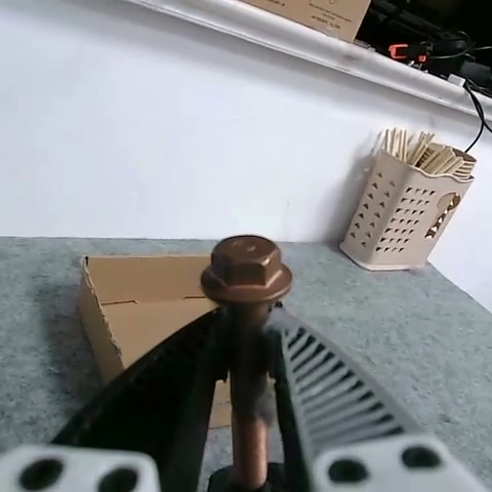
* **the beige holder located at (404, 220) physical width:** 13.2 centimetres
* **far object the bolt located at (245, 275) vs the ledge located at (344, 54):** the ledge
